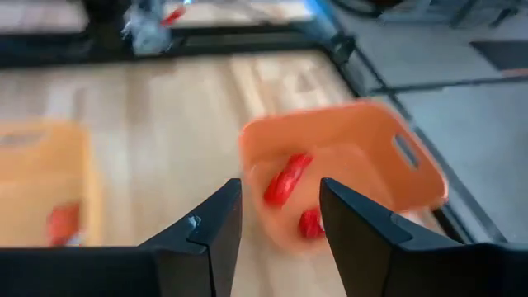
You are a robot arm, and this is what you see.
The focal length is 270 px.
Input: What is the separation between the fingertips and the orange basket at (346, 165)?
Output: The distance separating the orange basket at (346, 165) from the fingertips is 27.5 cm.
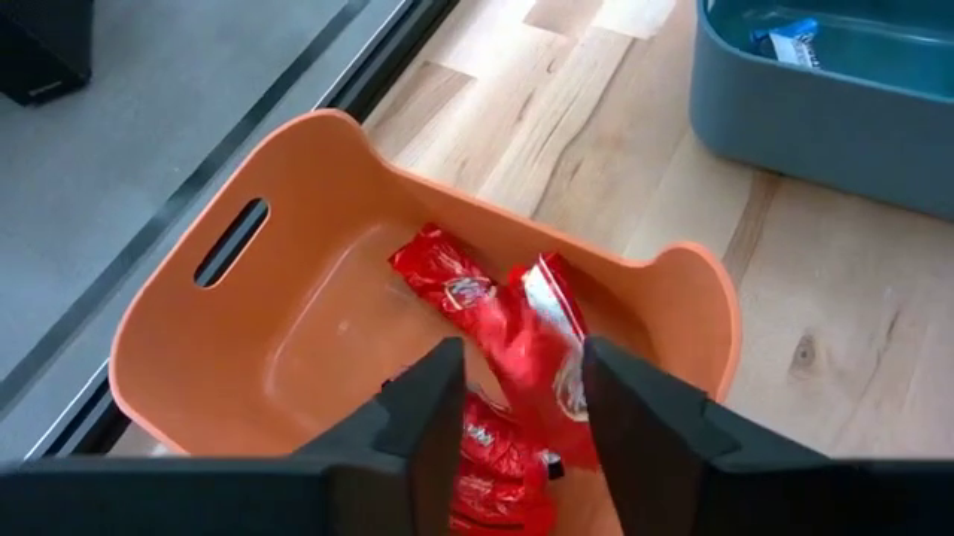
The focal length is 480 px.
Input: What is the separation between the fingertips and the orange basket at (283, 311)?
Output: The distance separating the orange basket at (283, 311) from the fingertips is 17.5 cm.
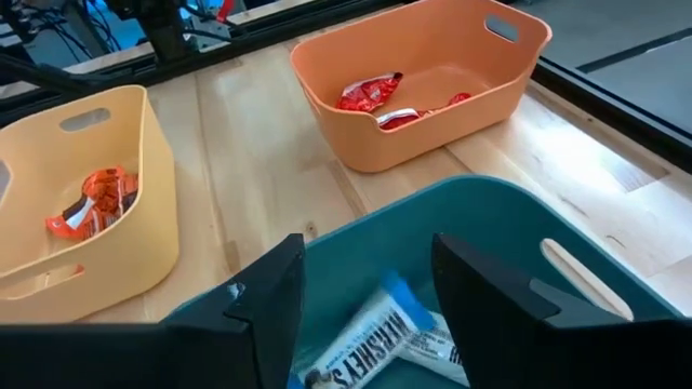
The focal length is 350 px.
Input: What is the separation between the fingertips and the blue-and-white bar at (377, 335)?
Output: The distance separating the blue-and-white bar at (377, 335) from the fingertips is 10.6 cm.
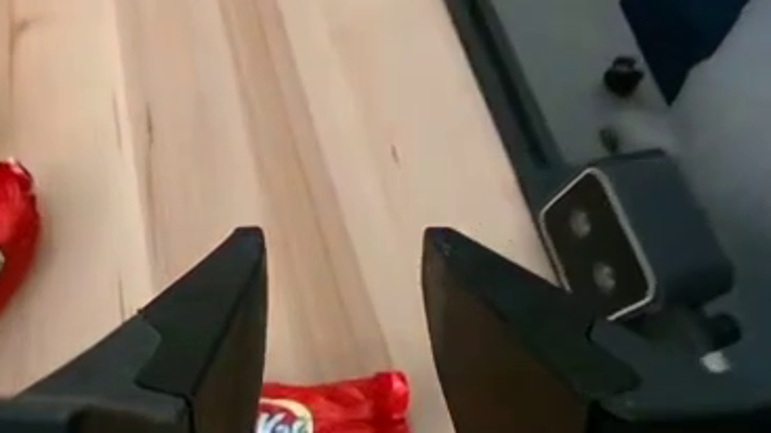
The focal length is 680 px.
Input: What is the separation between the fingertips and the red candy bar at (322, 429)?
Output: The distance separating the red candy bar at (322, 429) from the fingertips is 11.7 cm.
